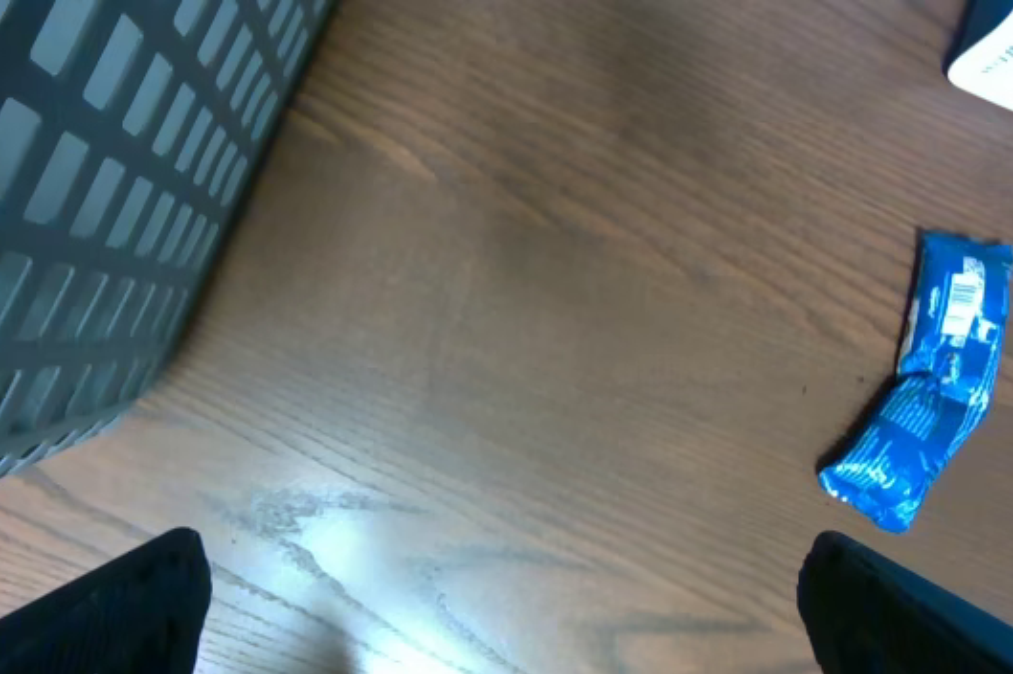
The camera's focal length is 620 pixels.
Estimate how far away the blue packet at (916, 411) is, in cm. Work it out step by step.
Physical size ~ 18.6 cm
Endpoints: (870, 518), (989, 244)
Size in the image = sqrt((989 - 870)**2 + (518 - 244)**2) = 299 px
Depth = focal length * physical size / size in the image = 620 * 18.6 / 299 = 38.6 cm
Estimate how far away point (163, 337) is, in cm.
31.5
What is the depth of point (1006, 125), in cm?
40.0
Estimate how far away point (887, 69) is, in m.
0.39
